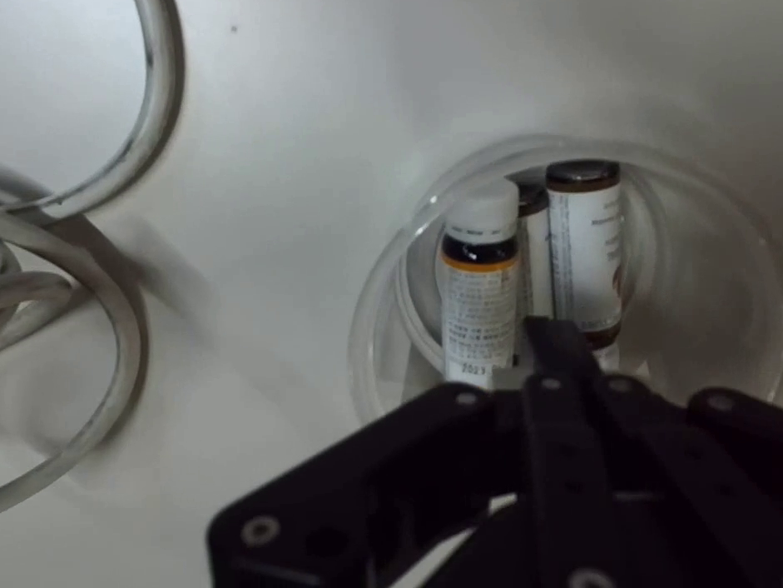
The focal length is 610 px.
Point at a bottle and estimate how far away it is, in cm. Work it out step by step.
Location: (481, 313)
Edge pixels: (438, 284), (517, 284)
Apparent size = 517 - 438 = 79 px
Real size ~ 2.5 cm
Depth = focal length * real size / apparent size = 610 * 2.5 / 79 = 19.3 cm
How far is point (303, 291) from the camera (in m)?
0.229
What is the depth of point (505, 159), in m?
0.211
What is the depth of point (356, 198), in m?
0.215
